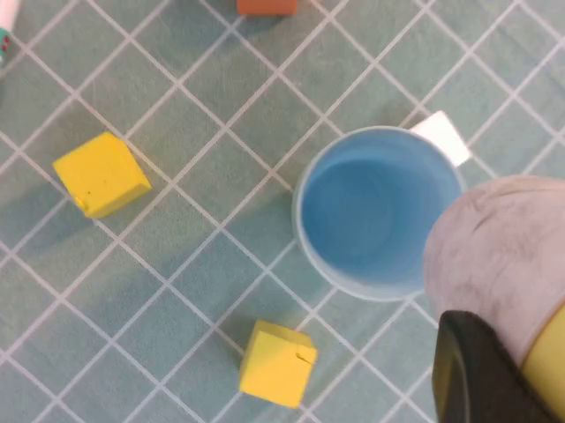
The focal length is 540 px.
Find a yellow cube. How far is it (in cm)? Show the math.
Location: (101, 174)
Opposite edges: (71, 194), (132, 156)
Size in the image = √((132 − 71)² + (194 − 156)²) = 72 px
Physical size ≈ 3.8 cm
Distance = focal length × physical size ÷ size in the image = 540 × 3.8 ÷ 72 = 28.5 cm
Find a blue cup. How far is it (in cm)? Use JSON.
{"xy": [373, 191], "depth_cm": 32.9}
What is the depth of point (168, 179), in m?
0.331
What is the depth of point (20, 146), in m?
0.326
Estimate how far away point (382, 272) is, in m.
0.289
